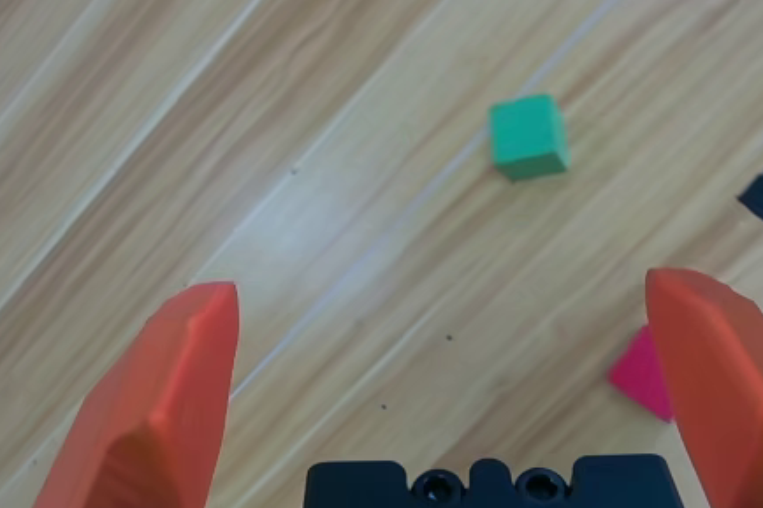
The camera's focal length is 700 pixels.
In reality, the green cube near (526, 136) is 1.9 inches wide.
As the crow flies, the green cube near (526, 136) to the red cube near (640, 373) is 6.2 inches.
